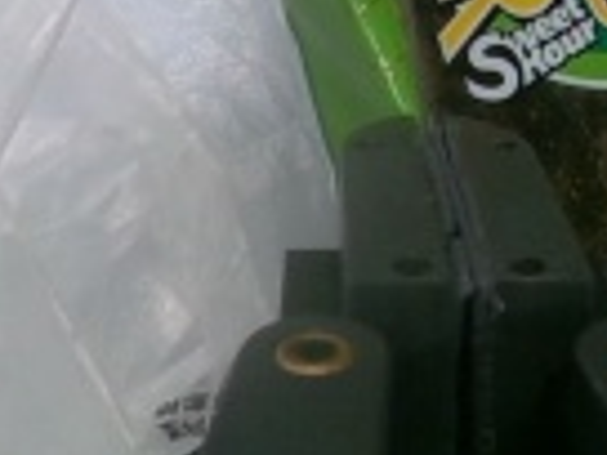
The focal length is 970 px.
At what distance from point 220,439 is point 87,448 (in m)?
0.10

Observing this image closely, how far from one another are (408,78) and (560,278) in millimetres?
54

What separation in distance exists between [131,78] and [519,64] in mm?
74

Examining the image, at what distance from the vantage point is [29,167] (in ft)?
0.55

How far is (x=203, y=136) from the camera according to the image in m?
0.17

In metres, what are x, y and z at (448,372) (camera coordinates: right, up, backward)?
(0.012, -0.011, -0.078)

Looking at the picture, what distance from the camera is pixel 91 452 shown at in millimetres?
158

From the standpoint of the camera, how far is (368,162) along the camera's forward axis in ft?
0.32

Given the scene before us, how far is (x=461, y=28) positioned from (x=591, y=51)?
0.064 ft

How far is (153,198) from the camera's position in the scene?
0.17m

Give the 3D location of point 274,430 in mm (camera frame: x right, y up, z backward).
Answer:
(-2, -13, -64)

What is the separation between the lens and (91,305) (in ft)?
0.54

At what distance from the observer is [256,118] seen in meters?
0.17

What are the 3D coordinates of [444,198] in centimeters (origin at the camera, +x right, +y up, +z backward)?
(1.3, 0.3, -9.1)

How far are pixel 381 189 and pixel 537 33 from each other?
0.169 ft

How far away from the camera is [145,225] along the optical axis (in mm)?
166

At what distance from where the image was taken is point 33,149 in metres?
0.17
